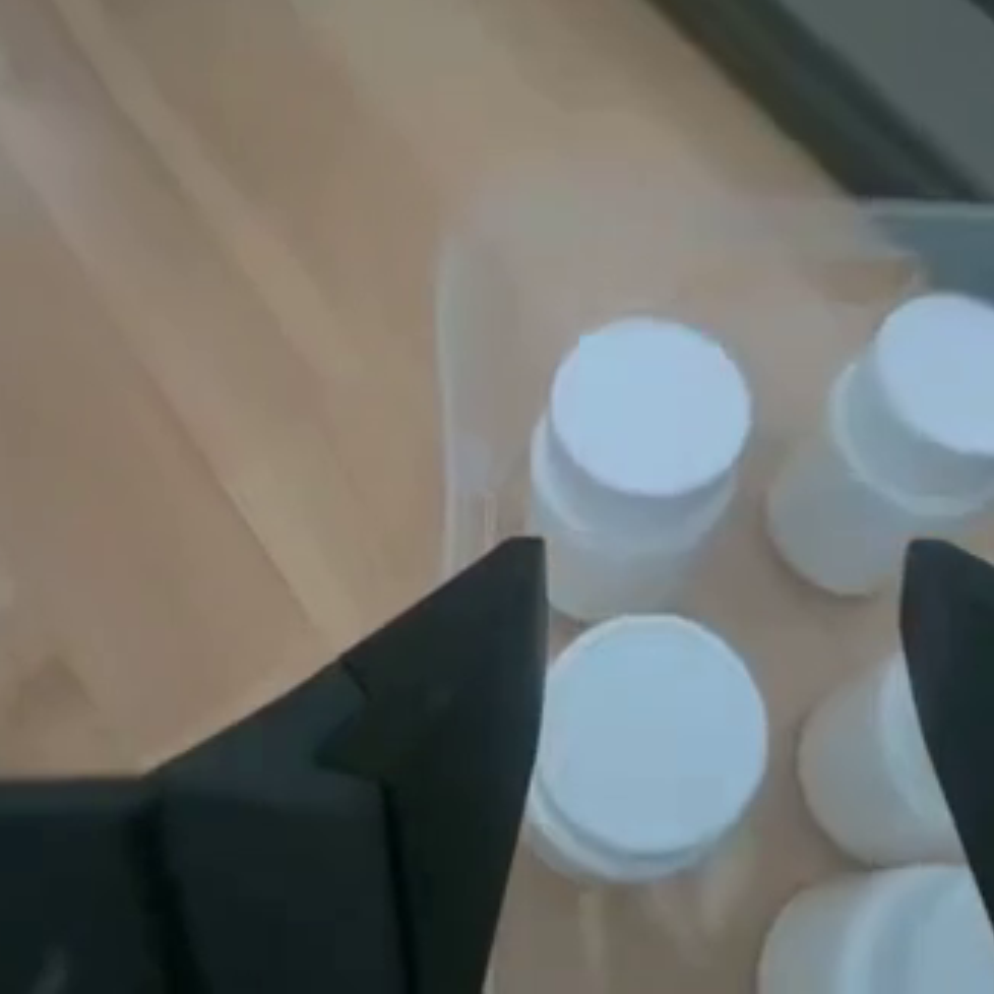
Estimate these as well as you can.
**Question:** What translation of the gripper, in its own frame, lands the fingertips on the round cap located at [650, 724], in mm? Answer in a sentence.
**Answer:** Move the gripper 7 mm left, 36 mm down and 29 mm forward.

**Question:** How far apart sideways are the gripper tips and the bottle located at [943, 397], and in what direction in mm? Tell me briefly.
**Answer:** Maybe 46 mm right.

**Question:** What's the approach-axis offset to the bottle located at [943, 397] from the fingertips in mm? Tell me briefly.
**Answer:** 74 mm.

